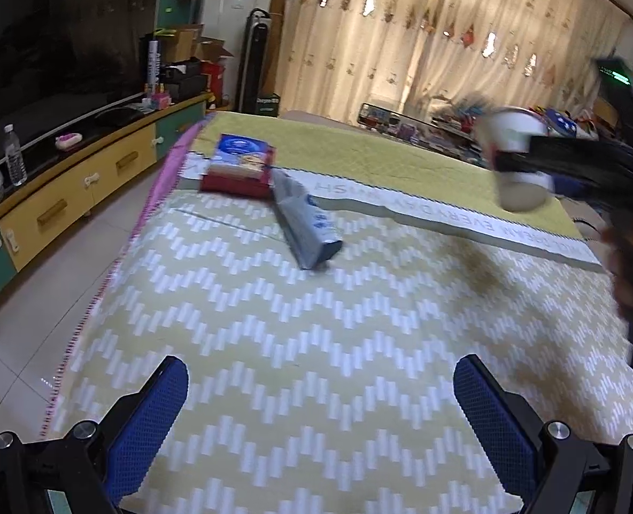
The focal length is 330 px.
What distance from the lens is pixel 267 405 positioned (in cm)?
15.8

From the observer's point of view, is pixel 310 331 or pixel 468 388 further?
pixel 310 331

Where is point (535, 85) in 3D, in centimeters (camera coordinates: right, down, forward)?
(188.1, -150.6, 208.4)

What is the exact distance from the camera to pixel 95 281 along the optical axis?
3.372 ft

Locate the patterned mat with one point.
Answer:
[319, 346]

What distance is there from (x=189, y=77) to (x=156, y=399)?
207.0cm

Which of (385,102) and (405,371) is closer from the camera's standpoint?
(405,371)

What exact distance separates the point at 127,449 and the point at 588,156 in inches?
10.27

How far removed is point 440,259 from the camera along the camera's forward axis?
0.952 feet

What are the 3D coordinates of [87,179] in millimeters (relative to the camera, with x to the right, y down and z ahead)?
(-973, -341, 1133)

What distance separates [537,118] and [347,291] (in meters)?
0.251

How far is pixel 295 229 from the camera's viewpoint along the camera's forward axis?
258 millimetres

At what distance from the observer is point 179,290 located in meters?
0.200

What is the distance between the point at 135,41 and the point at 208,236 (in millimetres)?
1853

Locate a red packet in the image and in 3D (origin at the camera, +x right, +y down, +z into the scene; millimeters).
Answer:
(234, 182), at (-75, -69, 293)

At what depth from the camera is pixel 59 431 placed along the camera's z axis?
114mm

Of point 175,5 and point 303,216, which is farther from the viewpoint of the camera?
point 175,5

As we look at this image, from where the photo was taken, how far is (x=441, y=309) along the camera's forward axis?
0.239m

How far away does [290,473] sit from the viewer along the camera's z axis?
132 millimetres
